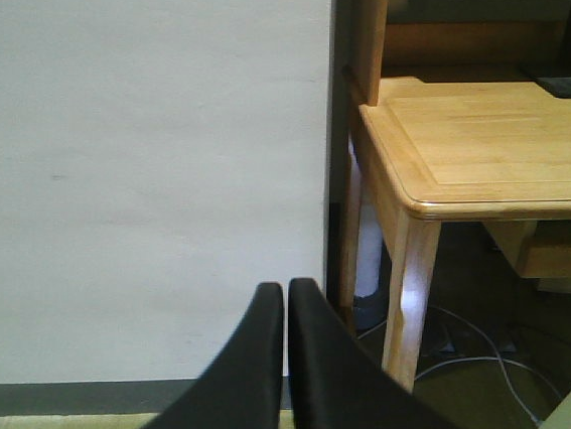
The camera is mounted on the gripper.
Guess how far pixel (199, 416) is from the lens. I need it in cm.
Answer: 6.8 centimeters
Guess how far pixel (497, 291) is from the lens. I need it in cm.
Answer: 152.5 centimeters
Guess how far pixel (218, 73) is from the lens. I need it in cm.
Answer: 75.5 centimeters
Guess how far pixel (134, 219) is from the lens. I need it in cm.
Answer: 89.4 centimeters
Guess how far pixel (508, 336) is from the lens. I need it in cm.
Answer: 138.3 centimeters
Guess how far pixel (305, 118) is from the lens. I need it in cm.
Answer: 79.9 centimeters
